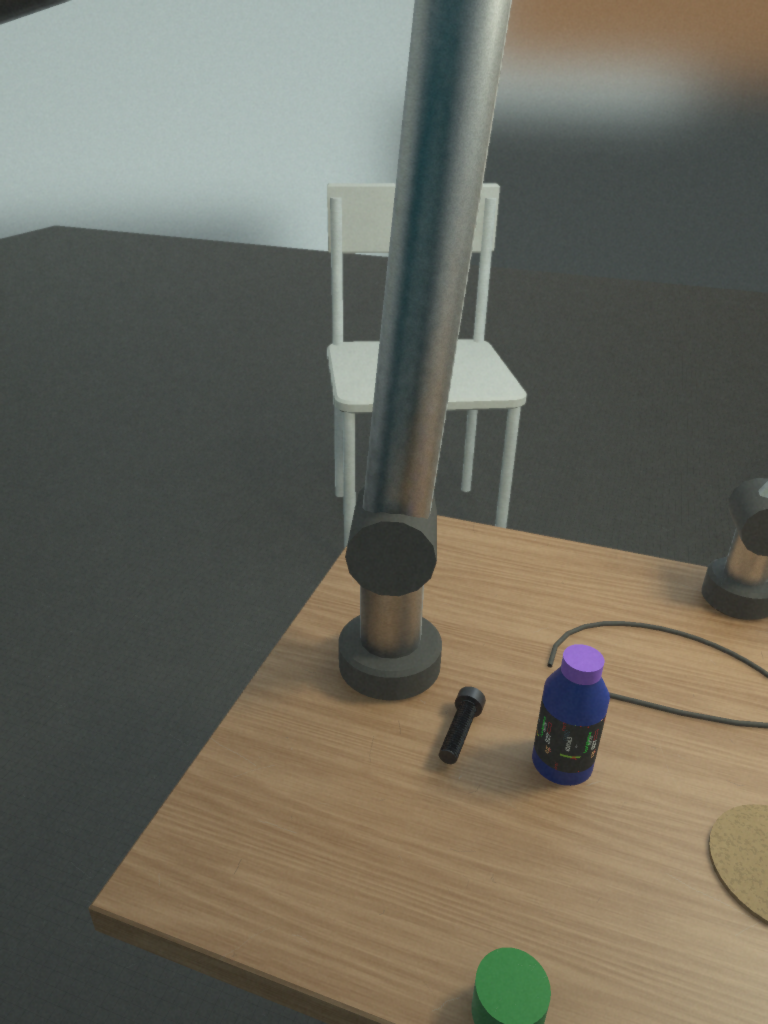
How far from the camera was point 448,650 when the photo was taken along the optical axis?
722 millimetres

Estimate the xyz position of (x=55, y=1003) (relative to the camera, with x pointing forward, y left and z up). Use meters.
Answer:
(1.001, 0.443, -0.663)

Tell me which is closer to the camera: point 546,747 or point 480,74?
point 480,74

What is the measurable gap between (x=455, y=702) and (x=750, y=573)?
0.345 metres

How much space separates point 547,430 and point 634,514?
58.6 centimetres

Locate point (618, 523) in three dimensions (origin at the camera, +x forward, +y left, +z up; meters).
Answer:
(2.090, -0.660, -0.032)

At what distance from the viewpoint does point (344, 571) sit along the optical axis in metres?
0.832

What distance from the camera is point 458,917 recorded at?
1.625 ft

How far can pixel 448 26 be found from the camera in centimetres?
41.7

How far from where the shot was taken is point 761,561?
746mm

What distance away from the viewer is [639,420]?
2710 millimetres

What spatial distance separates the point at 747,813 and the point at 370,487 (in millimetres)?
380

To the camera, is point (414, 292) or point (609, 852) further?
point (609, 852)

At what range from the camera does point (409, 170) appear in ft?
1.520

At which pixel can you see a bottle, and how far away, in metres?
[571, 717], 0.551 metres

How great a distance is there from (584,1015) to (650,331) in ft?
11.845

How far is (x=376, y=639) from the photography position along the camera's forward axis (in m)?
0.653

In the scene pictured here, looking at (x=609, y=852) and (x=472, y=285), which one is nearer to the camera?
(x=609, y=852)
